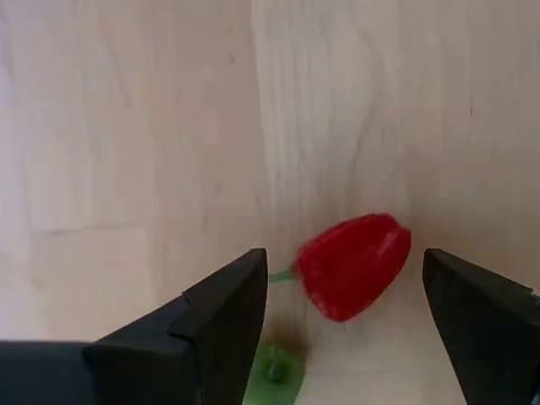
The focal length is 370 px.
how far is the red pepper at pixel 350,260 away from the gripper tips approx 0.6 centimetres
